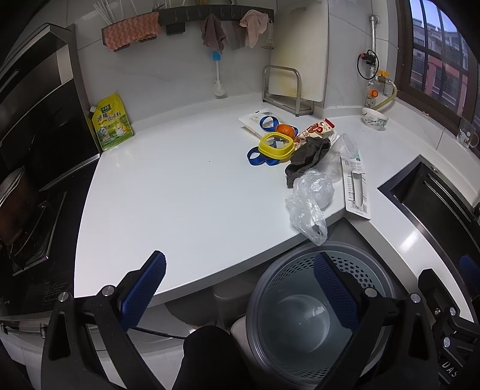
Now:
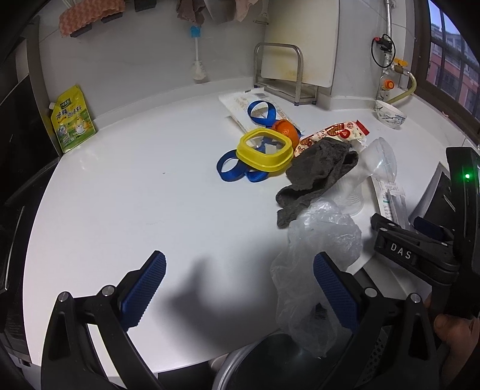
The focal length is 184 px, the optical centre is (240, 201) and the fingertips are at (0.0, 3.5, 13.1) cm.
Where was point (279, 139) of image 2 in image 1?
[284, 139]
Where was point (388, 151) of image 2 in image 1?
[349, 140]
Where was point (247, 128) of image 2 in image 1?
[261, 134]
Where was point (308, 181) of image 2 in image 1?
[302, 158]
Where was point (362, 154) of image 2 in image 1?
[334, 144]
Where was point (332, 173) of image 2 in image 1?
[315, 154]
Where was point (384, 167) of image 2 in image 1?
[346, 150]
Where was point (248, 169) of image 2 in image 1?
[267, 158]
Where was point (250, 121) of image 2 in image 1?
[262, 130]
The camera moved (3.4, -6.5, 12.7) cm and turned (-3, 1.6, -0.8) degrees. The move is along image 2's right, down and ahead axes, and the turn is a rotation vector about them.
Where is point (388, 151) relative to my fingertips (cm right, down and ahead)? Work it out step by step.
In image 1: (349, 140)
Lens distortion: too large to triangulate
Estimated depth ≈ 12.5 cm
Right of the camera ≈ 13.8 cm
Down from the camera ≈ -4.6 cm
From the fingertips = (right, down, depth) - fingertips = (13.8, -4.6, 12.5) - (0.0, 3.5, 13.1) = (13.8, -8.1, -0.6) cm
Would the fingertips close on that exact spot? no
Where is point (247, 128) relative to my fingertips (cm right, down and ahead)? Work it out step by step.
In image 1: (261, 134)
Lens distortion: too large to triangulate
Estimated depth ≈ 28.3 cm
Right of the camera ≈ 1.3 cm
Down from the camera ≈ -11.8 cm
From the fingertips = (right, down, depth) - fingertips = (1.3, -11.8, 28.3) - (0.0, 3.5, 13.1) = (1.3, -15.3, 15.2) cm
Would the fingertips close on that exact spot? no
